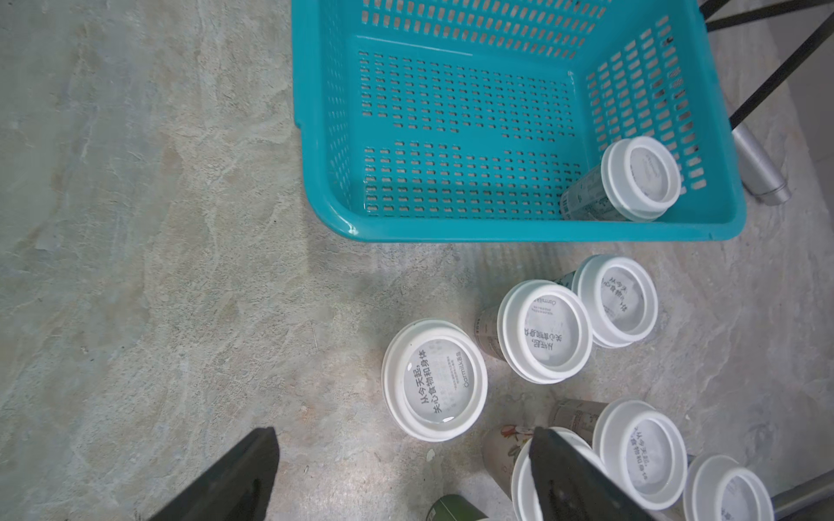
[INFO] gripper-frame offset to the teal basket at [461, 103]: right 6 centimeters, up 10 centimeters, forward 29 centimeters
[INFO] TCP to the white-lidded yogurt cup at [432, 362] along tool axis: 8 centimeters
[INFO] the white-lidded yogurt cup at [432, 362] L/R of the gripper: right
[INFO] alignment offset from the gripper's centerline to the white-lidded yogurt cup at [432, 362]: right 2 centimeters, down 4 centimeters
